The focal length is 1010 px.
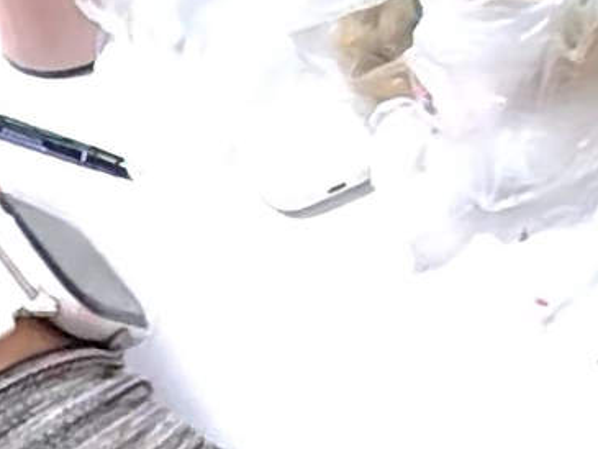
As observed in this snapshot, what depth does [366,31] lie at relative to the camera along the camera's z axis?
44.1 cm

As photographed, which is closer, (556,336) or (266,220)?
(556,336)

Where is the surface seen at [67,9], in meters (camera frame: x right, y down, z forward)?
(-0.104, -0.097, 0.452)

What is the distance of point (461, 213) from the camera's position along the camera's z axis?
15.95 inches

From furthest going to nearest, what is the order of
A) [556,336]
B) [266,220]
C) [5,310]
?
[266,220]
[556,336]
[5,310]

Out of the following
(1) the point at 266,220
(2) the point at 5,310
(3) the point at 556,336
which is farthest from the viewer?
(1) the point at 266,220

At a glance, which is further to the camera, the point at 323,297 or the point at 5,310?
the point at 323,297

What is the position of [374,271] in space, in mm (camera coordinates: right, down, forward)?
(29, 19, 406)

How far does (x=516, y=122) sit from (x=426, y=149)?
35 mm

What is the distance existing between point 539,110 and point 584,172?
1.28 inches

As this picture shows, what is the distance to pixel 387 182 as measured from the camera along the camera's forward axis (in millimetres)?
413

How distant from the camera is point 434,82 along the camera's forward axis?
1.249 feet

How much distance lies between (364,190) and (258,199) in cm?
4.4

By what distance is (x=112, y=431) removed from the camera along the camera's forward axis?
0.196 metres

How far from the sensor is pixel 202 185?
42.6 centimetres

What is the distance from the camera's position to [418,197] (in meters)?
0.408

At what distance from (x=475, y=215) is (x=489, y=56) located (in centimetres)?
6.4

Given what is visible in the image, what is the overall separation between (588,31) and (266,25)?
12.5 cm

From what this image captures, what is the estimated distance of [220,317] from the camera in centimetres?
42.6

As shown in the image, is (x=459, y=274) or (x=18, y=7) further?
(x=18, y=7)

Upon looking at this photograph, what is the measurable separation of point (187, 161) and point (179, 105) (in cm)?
2.4

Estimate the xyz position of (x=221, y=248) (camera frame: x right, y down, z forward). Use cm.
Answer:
(-3.3, 1.0, 42.8)

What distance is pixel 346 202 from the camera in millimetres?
418
